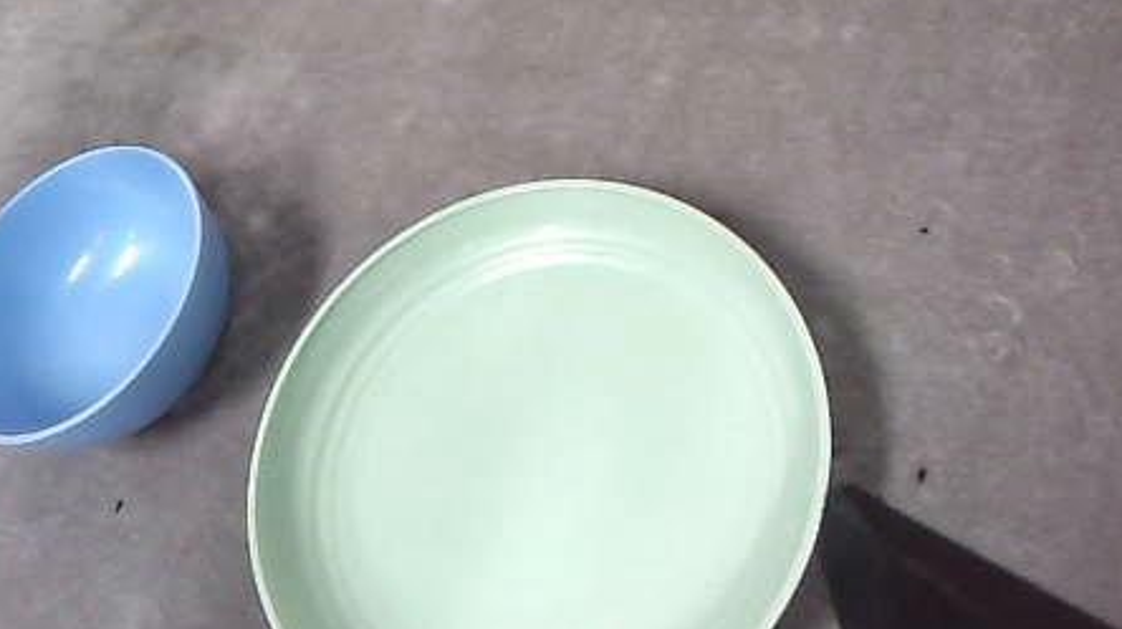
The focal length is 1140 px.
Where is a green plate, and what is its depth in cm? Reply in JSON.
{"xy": [542, 458], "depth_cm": 38.5}
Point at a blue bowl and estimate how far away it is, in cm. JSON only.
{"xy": [87, 304], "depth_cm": 52.1}
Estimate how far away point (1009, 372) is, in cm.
33.9
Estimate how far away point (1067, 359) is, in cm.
33.3
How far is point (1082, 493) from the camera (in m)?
0.314
